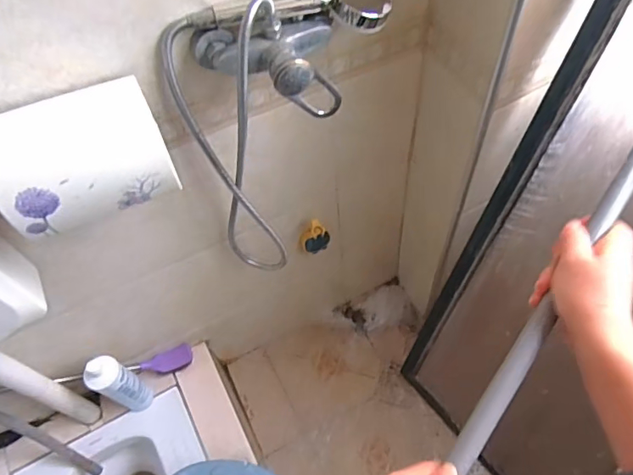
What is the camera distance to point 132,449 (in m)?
1.414

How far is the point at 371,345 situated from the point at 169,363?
1.978 ft

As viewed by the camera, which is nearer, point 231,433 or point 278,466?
point 231,433

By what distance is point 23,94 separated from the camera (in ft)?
2.138

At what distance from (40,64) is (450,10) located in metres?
0.601

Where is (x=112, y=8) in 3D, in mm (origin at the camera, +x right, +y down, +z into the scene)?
(-244, -274, 615)

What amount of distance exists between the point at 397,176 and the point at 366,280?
0.488 metres

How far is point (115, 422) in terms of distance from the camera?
1322 mm

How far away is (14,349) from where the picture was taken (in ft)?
3.530

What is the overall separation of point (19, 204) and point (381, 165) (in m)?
0.757

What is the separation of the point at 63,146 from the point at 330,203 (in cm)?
64.1

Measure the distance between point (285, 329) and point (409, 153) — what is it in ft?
2.301

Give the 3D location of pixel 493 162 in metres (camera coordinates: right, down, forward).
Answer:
(0.337, -0.142, 0.933)

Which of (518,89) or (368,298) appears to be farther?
(368,298)

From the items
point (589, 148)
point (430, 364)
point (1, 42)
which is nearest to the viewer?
point (1, 42)

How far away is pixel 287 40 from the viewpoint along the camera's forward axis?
675 mm

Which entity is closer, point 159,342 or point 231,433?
point 231,433

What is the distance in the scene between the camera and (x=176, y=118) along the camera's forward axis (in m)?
0.767

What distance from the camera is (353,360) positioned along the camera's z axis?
1.541m

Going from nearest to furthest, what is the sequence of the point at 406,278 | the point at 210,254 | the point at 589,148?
the point at 589,148
the point at 210,254
the point at 406,278

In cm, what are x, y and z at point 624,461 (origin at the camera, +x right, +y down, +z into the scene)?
(22.2, 16.1, 34.5)

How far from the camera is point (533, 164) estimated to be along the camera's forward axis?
2.801ft

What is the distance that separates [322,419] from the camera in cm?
146.2
